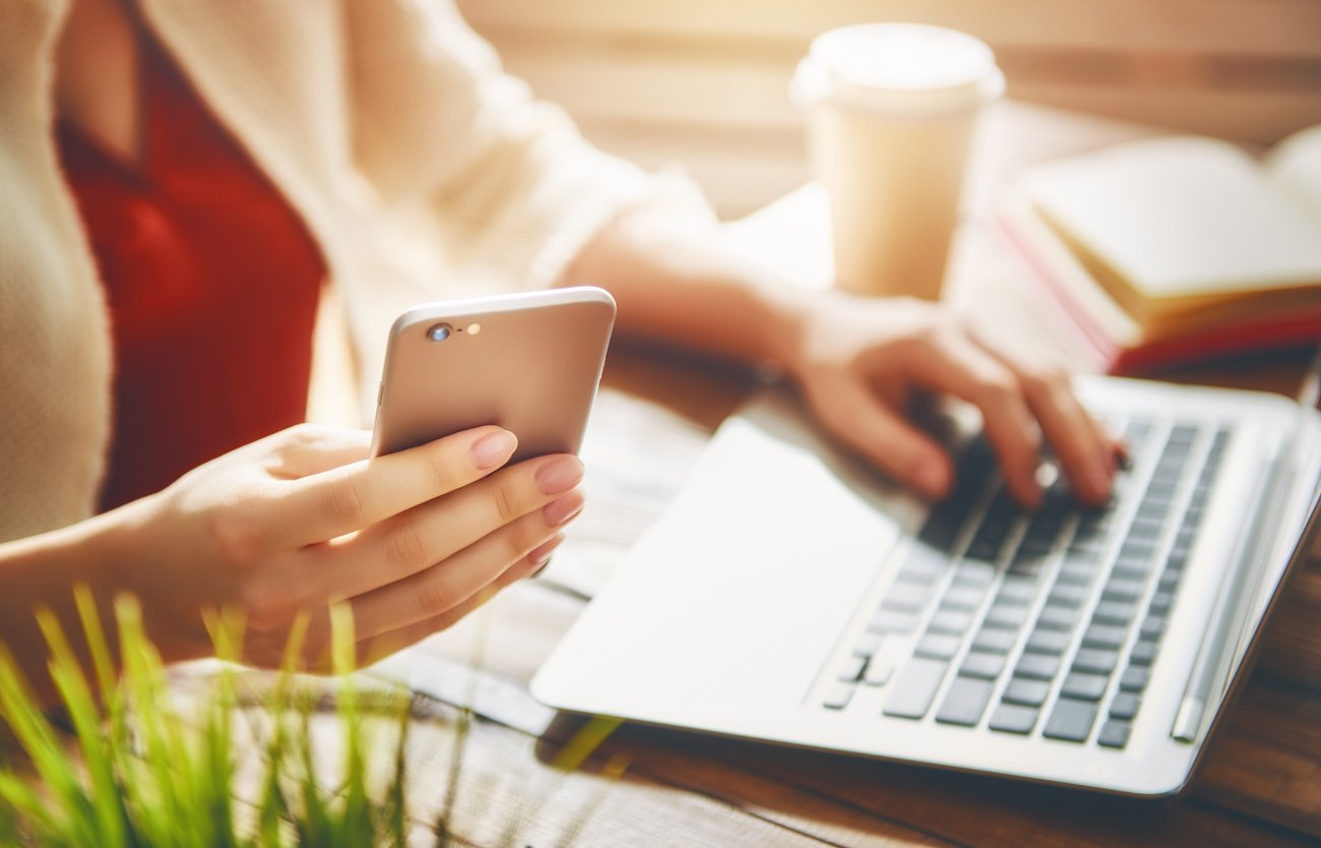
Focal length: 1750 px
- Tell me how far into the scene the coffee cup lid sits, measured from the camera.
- About 79.5 centimeters
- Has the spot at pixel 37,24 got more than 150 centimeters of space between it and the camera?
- No
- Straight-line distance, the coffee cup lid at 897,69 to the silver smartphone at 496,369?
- About 31.9 centimeters
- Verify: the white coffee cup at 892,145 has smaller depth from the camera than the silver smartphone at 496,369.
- No
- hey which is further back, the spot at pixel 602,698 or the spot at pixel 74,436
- The spot at pixel 74,436
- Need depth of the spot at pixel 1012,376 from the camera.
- About 72.2 centimeters
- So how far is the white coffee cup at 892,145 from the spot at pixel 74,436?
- About 37.7 centimeters
